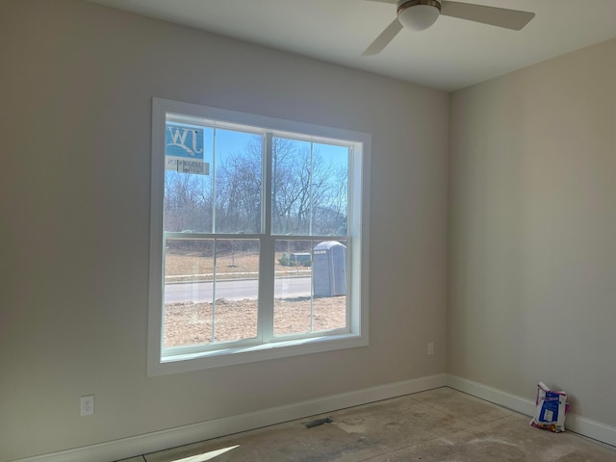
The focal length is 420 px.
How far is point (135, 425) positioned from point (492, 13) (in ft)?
10.1

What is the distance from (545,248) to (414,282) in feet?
3.65

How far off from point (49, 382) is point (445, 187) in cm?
355

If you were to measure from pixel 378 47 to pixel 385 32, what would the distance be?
0.63ft

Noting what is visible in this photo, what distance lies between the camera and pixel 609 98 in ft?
9.70

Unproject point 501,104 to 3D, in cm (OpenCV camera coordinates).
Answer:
(169, -110, 367)

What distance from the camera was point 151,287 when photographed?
8.95 feet

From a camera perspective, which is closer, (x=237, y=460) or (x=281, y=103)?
(x=237, y=460)

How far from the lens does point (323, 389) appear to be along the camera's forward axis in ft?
11.1

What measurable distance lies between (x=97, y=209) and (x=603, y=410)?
3647mm

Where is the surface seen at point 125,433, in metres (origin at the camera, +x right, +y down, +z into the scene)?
(-1.14, 1.27, 2.63)

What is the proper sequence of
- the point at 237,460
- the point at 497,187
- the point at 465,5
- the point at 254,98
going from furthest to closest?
the point at 497,187
the point at 254,98
the point at 237,460
the point at 465,5

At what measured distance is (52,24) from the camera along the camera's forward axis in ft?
8.09

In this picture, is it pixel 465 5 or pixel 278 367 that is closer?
pixel 465 5

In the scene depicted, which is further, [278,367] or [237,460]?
[278,367]

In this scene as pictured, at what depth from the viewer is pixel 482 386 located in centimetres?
375

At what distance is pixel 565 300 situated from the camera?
319 centimetres

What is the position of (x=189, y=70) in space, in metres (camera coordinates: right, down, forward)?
(-0.81, -1.09, 2.86)

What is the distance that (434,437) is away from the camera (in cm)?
296

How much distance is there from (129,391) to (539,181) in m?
3.38

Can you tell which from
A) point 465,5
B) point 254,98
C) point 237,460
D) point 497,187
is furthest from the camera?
point 497,187

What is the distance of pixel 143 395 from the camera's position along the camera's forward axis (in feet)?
8.86

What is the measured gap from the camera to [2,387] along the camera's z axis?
7.67 feet
